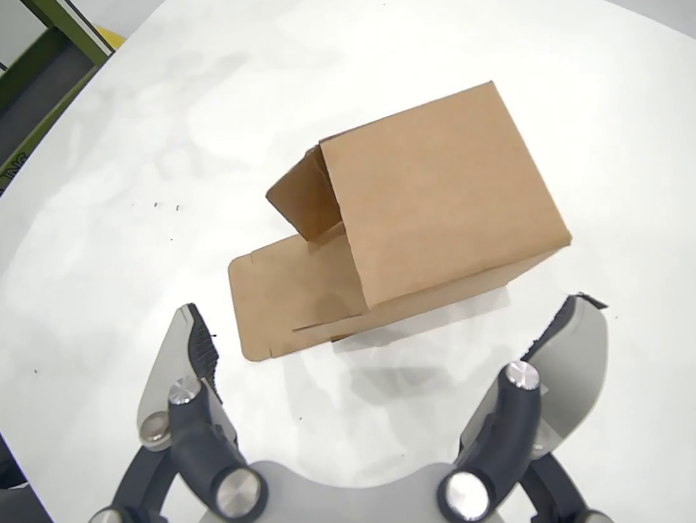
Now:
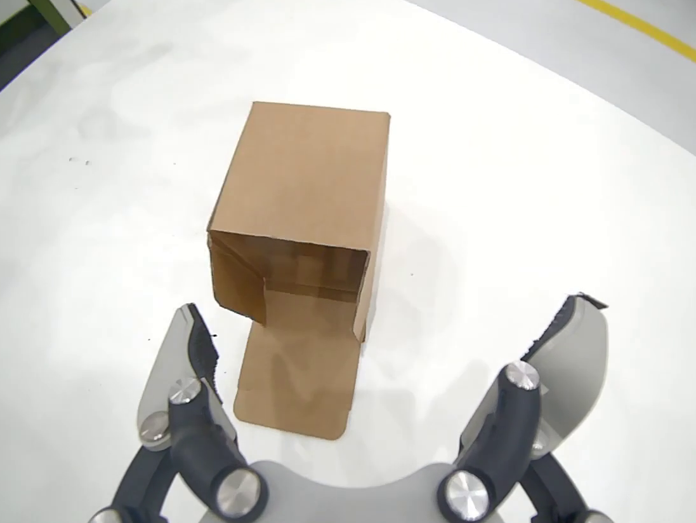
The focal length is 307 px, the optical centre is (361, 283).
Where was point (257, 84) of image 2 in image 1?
[359, 92]
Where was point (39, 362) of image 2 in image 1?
hidden
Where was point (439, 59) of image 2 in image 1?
[572, 40]
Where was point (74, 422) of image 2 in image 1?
hidden
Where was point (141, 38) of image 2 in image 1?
[204, 51]
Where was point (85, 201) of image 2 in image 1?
[184, 251]
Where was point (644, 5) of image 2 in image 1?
out of view
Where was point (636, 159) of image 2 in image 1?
out of view
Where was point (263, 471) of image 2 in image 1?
on the gripper
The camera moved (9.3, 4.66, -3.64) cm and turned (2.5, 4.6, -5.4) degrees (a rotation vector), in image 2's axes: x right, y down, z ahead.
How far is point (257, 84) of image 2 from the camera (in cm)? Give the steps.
Same point in image 1: (359, 92)
Lens distortion: small
Corrected for the turn = (359, 92) rotated by (-2.5, -4.6, 5.4) degrees = (352, 109)
Disparity in x = 352 - 257 = 95 px
Pixels from centre = 352 - 361 = -9 px
Depth = (focal length * move right - pixels from centre * move ahead) / disparity = (307 * 9.3 - (-9) * (-3.64)) / 95 = (2855.1 - 32.76) / 95 = 2822.34 / 95 = 29.7 cm
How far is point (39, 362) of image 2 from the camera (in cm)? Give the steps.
Same point in image 1: hidden, so can't triangulate
Depth by eye ~ 23.3 cm
